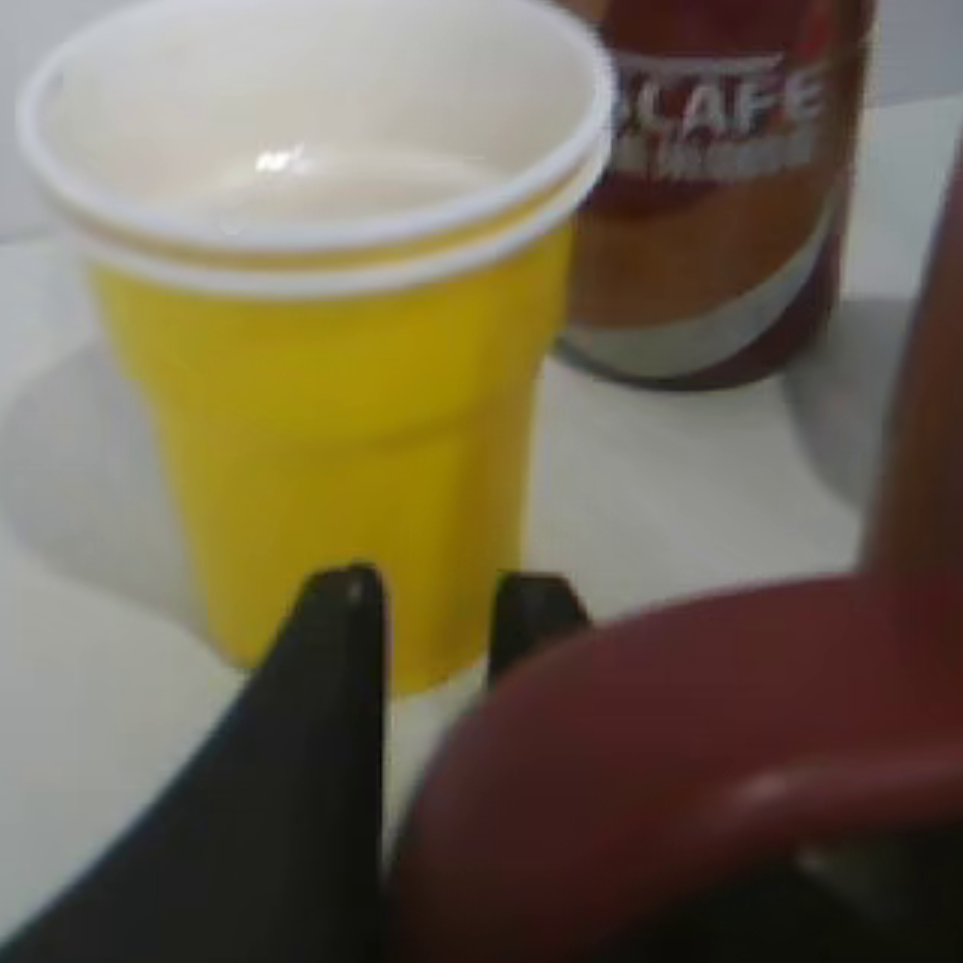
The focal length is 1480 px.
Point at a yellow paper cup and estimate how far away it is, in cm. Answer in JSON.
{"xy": [326, 302], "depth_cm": 15.6}
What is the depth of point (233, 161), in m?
0.211
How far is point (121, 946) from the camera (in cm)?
6.8
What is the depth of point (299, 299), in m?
0.155
